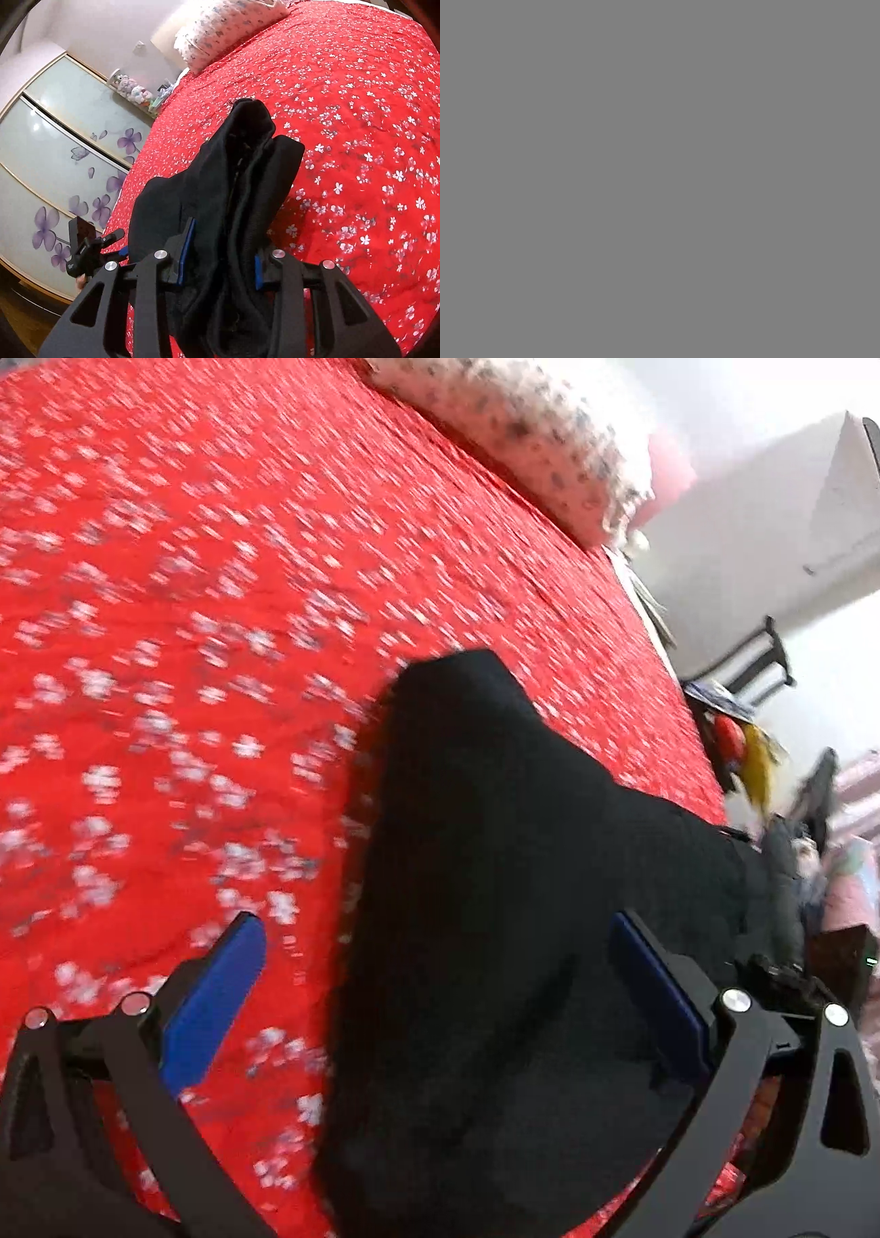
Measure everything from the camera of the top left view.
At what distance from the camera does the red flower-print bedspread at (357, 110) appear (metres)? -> around 0.136 m
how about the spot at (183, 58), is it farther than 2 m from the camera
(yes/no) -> no
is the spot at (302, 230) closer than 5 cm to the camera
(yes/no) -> no
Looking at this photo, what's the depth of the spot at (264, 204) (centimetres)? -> around 10.5 cm
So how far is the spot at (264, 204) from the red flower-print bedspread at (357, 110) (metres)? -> around 0.165 m
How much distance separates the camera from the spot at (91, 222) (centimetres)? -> around 134.1 cm
